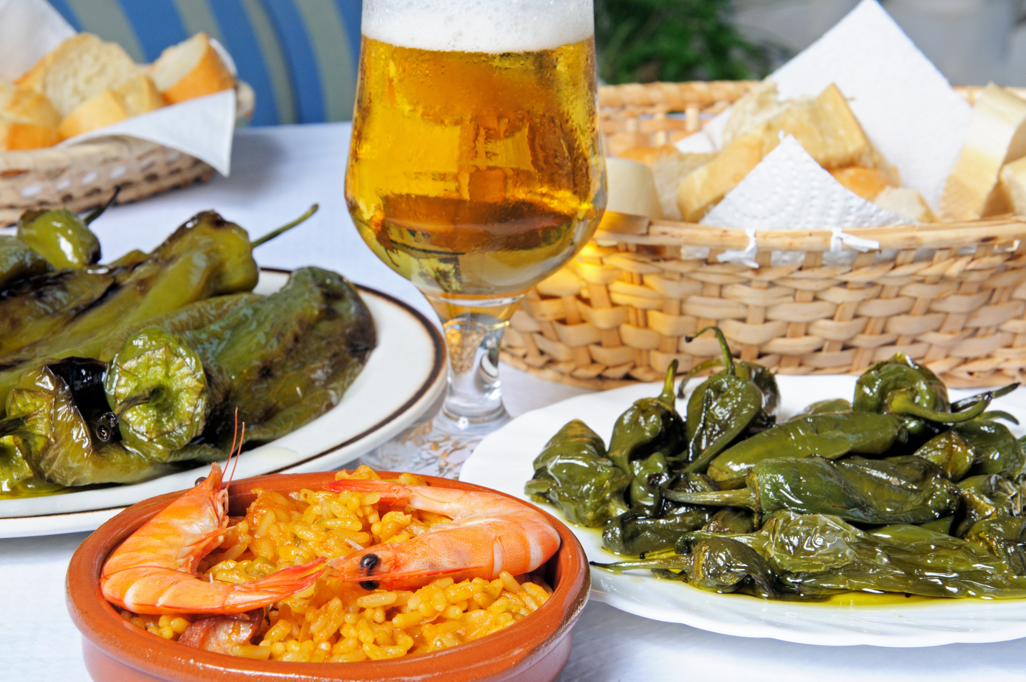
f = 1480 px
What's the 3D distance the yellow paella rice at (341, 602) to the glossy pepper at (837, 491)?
Approx. 13.8 cm.

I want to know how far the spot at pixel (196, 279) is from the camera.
Approx. 51.7 cm.

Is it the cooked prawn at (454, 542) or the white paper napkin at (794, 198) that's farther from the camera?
The white paper napkin.

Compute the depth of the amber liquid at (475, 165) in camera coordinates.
Approx. 44.2 cm.

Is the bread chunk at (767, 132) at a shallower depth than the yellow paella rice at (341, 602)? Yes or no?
No.

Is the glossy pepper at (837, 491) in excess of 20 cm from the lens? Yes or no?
Yes.

